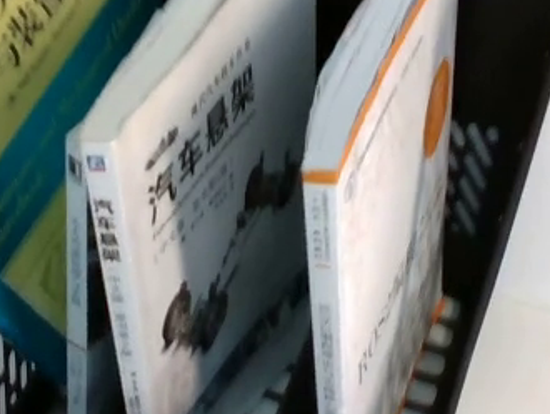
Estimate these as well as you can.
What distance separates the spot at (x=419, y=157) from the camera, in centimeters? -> The spot at (x=419, y=157) sits about 50.2 centimeters away.
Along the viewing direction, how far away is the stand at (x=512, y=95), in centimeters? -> The camera is 55.4 centimeters from the stand at (x=512, y=95).
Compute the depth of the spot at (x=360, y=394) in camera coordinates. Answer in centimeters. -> Depth: 48.9 centimeters.
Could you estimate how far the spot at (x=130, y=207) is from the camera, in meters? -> It's roughly 0.406 meters from the lens.
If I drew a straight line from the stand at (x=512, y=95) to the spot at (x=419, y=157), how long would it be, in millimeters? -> It comes to 84 millimeters.
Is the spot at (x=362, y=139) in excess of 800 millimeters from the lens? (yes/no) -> no
